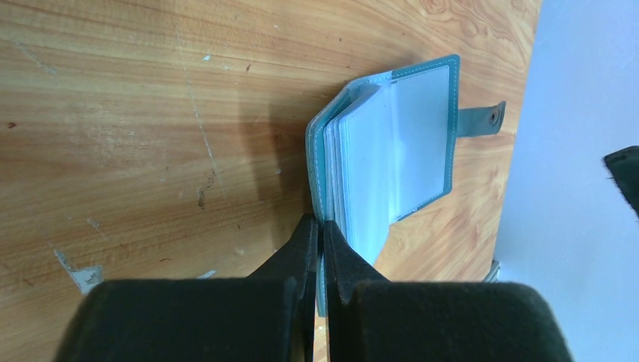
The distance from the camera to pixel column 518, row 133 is 24.2in.
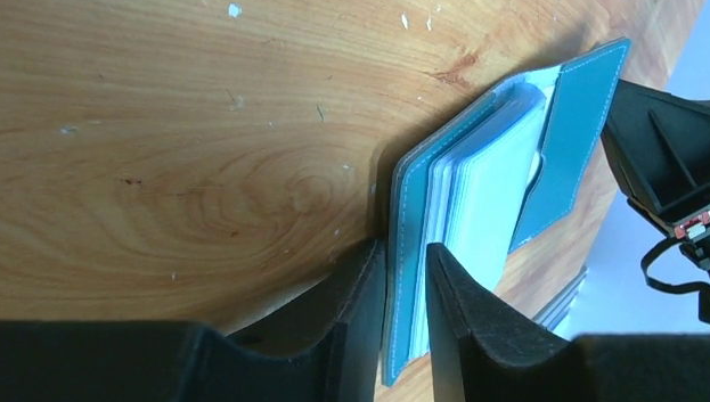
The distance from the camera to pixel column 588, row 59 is 7.7in.
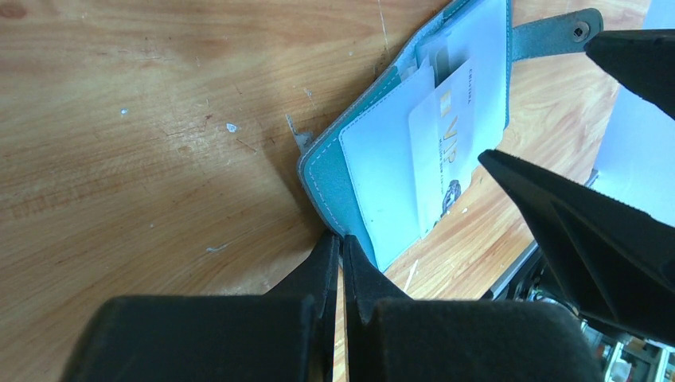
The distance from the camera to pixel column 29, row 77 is 2.7in.
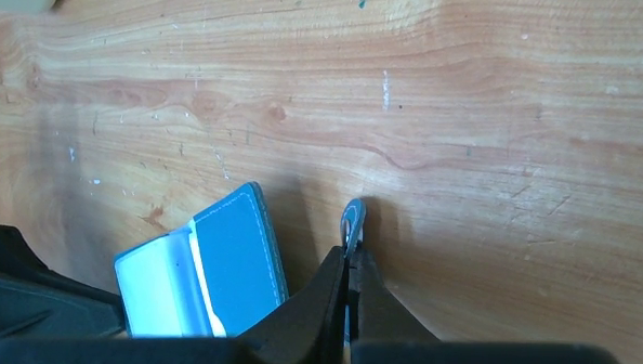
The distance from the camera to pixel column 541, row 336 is 4.4in.
